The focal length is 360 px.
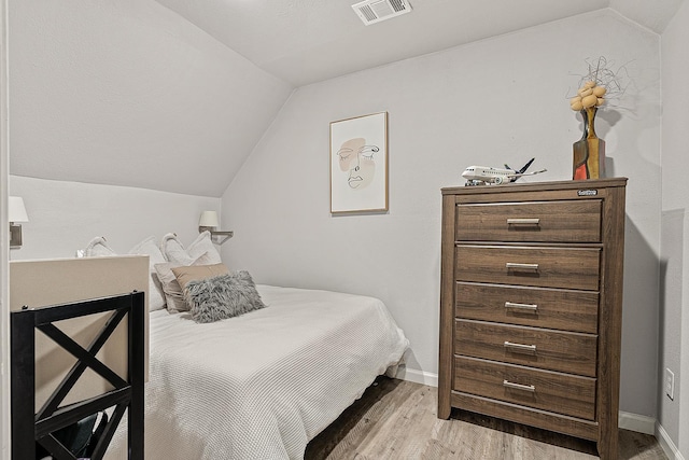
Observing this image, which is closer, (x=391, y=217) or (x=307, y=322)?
(x=307, y=322)

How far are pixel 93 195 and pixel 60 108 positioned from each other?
0.73 metres

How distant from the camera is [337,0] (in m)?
2.07

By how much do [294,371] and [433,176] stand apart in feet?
5.76

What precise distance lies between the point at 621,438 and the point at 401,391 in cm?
127

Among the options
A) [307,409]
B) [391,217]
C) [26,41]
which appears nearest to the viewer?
[307,409]

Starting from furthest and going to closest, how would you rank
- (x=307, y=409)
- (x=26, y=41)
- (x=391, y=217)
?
(x=391, y=217) → (x=26, y=41) → (x=307, y=409)

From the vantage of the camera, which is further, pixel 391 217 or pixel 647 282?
pixel 391 217

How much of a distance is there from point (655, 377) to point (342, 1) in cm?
279

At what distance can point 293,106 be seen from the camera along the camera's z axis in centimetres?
335

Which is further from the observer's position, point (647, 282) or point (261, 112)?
point (261, 112)

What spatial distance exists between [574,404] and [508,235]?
917mm

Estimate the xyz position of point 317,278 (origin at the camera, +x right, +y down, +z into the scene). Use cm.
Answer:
(-24, 43, 319)

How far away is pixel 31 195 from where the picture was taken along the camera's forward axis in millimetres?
2375

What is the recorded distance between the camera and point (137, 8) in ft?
6.71

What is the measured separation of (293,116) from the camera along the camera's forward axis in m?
3.34

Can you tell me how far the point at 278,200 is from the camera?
342 cm

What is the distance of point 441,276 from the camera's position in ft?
7.09

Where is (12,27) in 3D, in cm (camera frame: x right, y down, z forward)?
(-164, -100, 178)

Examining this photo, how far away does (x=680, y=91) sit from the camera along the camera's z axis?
1782 millimetres

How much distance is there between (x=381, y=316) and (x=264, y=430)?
4.58 ft

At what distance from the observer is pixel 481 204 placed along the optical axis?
2.06 metres

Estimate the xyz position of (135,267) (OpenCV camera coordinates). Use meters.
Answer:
(-0.65, 0.12, 1.11)
